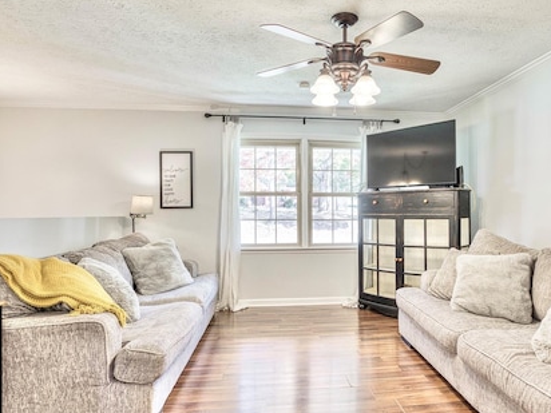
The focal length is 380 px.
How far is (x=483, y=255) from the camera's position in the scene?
8.71ft

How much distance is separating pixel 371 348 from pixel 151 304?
1.84 meters

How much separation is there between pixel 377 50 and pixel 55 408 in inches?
125

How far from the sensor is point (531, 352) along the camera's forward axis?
1706mm

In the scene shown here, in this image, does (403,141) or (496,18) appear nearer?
(496,18)

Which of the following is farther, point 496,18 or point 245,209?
point 245,209

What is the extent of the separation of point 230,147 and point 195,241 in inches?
47.8

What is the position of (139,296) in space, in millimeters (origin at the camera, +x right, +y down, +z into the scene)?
(-1151, 781, 3425)

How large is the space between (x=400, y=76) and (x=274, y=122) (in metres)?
1.75

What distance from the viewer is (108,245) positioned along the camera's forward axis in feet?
12.0

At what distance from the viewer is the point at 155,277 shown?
11.7ft

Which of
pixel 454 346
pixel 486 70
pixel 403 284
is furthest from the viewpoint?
pixel 403 284

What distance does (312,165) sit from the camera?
4.90m

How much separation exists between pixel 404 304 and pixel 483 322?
0.84 meters

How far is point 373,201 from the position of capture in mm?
4321

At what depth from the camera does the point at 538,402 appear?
139cm

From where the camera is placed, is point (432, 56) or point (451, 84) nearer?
point (432, 56)

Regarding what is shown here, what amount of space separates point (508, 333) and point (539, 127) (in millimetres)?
1996

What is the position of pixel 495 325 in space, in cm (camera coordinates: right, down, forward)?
(137, 74, 220)

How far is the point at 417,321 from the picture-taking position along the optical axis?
270 cm

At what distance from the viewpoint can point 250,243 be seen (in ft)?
16.1

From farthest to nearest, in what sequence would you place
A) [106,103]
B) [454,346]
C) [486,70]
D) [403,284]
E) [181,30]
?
[106,103] > [403,284] > [486,70] > [181,30] > [454,346]

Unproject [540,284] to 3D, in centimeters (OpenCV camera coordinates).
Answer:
(173, 51, 228)
